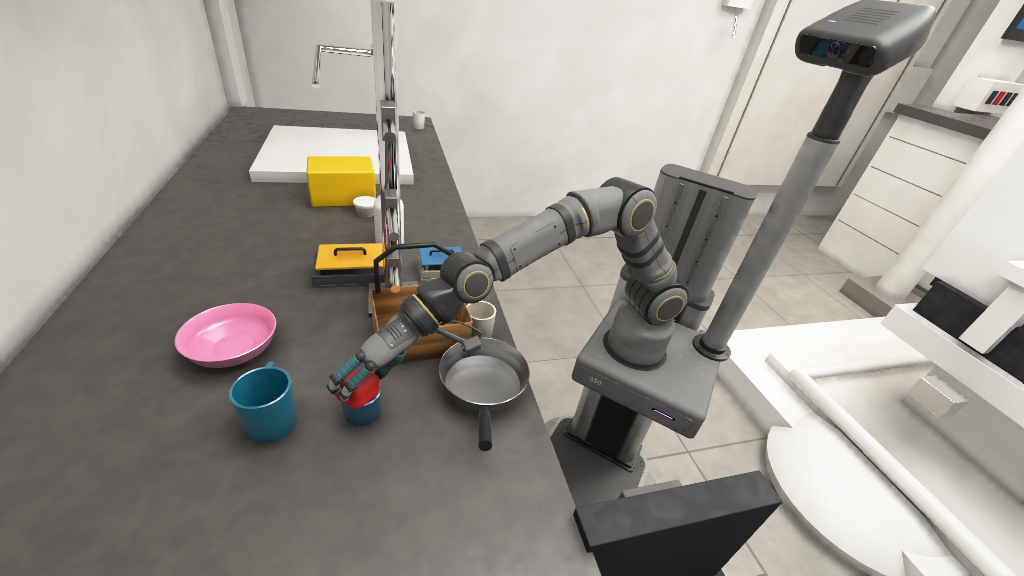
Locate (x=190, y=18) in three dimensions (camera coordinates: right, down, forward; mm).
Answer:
(-1257, -1054, 1714)

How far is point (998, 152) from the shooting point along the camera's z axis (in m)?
2.371

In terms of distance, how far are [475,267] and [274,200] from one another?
3.608 feet

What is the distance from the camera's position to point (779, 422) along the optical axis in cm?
192.2

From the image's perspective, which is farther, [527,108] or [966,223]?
[527,108]

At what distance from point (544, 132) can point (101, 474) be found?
2941 mm

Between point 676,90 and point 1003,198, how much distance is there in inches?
82.58

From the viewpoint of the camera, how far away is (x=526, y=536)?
662 millimetres

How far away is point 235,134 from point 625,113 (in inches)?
97.50

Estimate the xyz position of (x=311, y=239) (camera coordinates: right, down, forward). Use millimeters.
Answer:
(-572, -138, 1249)

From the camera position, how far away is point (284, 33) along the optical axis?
2.402m

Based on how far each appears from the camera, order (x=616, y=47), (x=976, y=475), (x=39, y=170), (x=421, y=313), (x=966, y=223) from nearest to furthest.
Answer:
(x=421, y=313)
(x=39, y=170)
(x=966, y=223)
(x=976, y=475)
(x=616, y=47)

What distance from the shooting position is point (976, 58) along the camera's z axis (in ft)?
9.321

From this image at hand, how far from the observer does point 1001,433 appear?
5.463 feet

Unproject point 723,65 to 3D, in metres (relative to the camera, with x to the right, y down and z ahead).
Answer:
(1.521, -1.600, 3.151)

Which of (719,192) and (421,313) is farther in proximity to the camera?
(719,192)

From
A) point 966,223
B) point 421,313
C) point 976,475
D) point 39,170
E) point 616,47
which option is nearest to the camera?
point 421,313

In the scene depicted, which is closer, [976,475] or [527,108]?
[976,475]

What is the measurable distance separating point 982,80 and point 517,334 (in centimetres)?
340.4

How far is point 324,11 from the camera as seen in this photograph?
239.0 centimetres

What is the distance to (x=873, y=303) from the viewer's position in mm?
2924

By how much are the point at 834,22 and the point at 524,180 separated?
268.5 centimetres

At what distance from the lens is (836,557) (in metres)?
1.573
